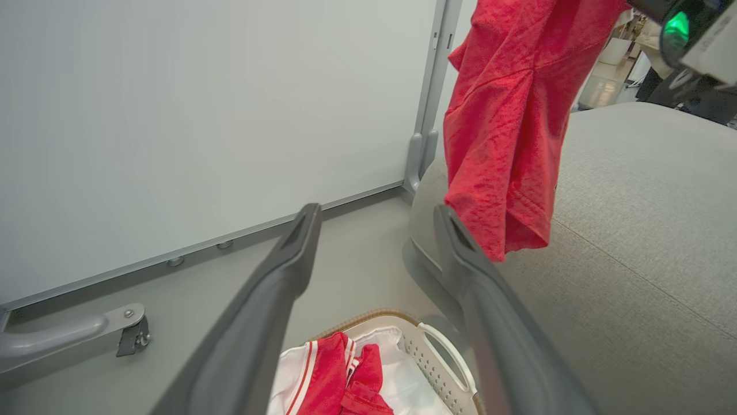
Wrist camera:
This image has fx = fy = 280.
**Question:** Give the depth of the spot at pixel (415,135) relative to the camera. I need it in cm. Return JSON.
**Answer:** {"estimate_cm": 84.0}

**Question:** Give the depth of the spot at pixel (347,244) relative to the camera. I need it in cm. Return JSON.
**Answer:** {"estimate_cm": 77.9}

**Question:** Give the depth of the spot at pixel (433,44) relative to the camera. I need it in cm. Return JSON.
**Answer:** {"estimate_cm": 72.0}

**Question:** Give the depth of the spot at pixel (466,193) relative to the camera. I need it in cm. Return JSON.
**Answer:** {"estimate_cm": 21.4}

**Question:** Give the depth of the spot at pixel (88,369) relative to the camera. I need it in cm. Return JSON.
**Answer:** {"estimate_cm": 47.0}

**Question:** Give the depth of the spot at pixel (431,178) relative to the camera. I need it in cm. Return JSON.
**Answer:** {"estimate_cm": 57.3}

